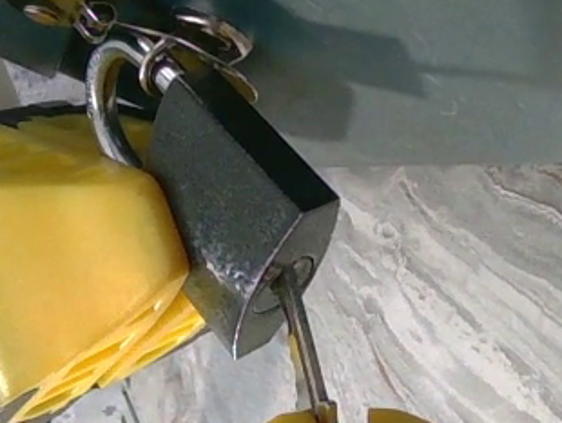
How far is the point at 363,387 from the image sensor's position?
23.8 cm

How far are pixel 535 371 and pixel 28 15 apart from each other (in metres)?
0.125

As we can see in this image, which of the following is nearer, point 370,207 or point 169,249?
point 169,249

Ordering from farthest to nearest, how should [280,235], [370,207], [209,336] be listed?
[209,336], [370,207], [280,235]

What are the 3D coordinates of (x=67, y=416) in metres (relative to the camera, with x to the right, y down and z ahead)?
(-0.214, 0.207, 0.739)

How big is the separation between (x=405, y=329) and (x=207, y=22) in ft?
0.435

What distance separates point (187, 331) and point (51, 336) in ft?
0.126

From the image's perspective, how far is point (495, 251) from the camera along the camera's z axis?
0.560 feet

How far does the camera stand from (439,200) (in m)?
0.195

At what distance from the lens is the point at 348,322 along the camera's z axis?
24.9 centimetres

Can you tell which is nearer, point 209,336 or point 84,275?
point 84,275

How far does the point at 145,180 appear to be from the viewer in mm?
104

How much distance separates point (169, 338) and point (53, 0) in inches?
2.60

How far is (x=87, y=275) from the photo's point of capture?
10.4 centimetres

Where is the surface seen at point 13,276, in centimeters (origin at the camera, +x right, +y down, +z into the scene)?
(-3.9, 0.9, 10.6)

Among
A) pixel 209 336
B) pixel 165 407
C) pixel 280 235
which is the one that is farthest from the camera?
pixel 165 407

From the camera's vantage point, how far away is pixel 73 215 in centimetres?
10.3

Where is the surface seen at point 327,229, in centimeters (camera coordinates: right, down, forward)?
(0.6, 0.2, 9.4)

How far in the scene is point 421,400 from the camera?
0.203m

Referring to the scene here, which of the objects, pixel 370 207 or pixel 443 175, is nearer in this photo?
pixel 443 175

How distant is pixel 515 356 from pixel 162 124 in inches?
4.14

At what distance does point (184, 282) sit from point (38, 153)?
0.036 m

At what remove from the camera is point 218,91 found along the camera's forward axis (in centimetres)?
9.7
